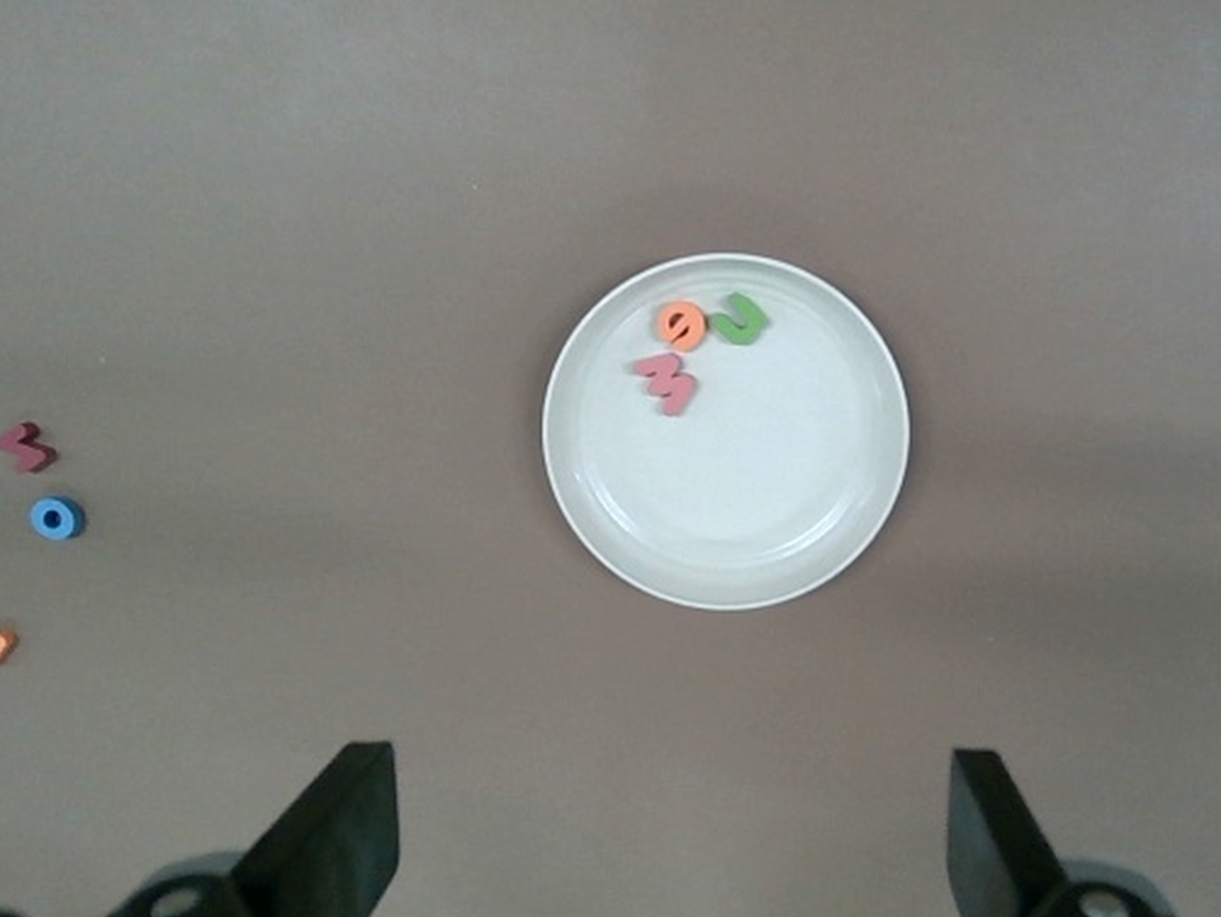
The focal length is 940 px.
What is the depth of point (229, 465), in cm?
54.5
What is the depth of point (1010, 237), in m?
0.509
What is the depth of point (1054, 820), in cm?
58.7
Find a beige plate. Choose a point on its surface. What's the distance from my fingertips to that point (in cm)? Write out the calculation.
Where the fingertips would meet: pixel (681, 769), depth ≈ 16.4 cm
Beige plate: pixel (762, 499), depth ≈ 54.1 cm
Forward = object depth - fingertip depth = 54.1 - 16.4 = 37.7 cm
Right of the fingertips ≈ 2.2 cm
Down from the fingertips ≈ -1.8 cm
Straight-line distance = sqrt(forward^2 + right^2 + down^2) = sqrt(37.7^2 + 2.2^2 + (-1.8)^2) = 37.8 cm
